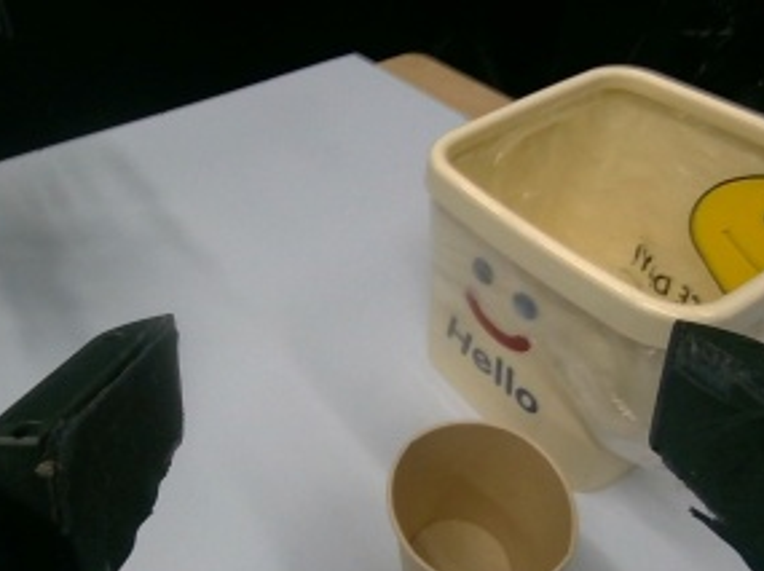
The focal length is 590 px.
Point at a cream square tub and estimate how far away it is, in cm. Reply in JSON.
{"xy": [636, 242], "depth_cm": 37.6}
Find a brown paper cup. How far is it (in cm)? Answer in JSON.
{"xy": [478, 540], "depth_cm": 29.7}
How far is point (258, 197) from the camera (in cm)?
50.4
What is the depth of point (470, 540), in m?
0.297
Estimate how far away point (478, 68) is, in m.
1.365
